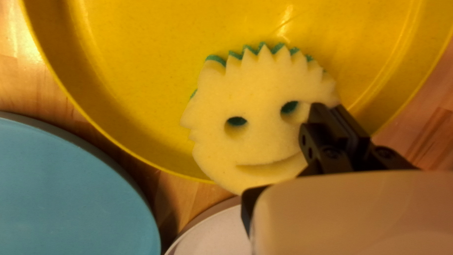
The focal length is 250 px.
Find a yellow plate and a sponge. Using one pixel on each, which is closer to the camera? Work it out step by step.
Yellow plate: at (141, 70), depth ≈ 17.2 cm
Sponge: at (254, 99), depth ≈ 14.9 cm
Comparison: 14.9 < 17.2
Closer to the camera: sponge
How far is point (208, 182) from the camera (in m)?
0.195
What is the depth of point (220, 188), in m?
0.231
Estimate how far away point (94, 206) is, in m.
0.225
